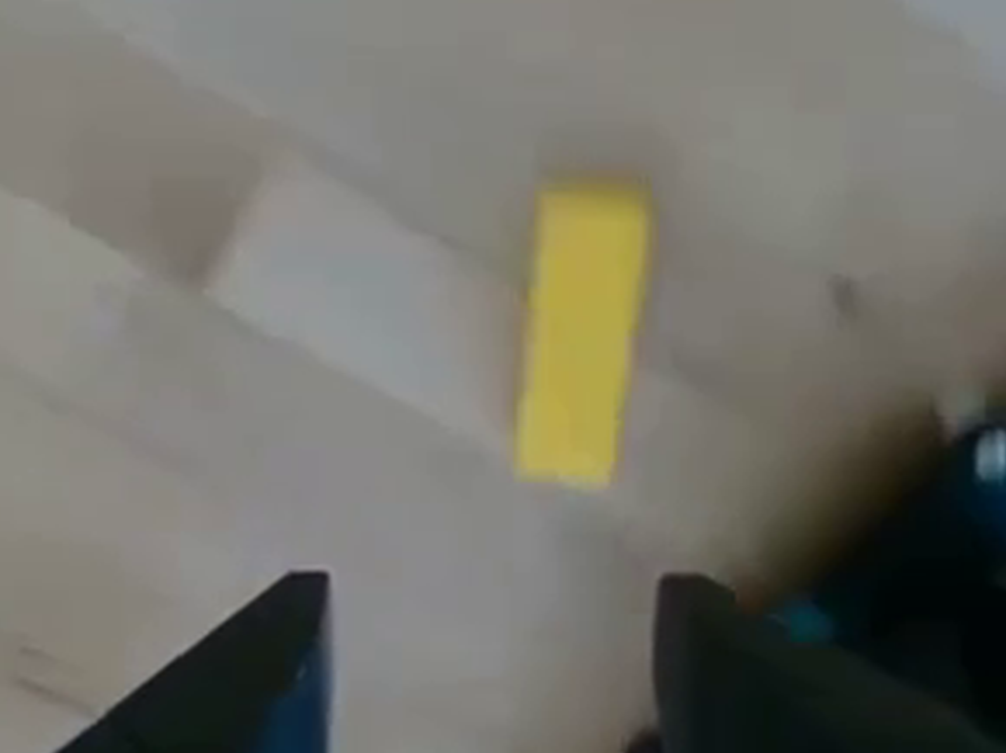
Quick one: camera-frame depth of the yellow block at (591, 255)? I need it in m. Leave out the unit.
0.264
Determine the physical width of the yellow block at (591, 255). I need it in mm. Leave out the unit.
24
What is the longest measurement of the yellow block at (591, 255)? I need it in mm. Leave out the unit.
76
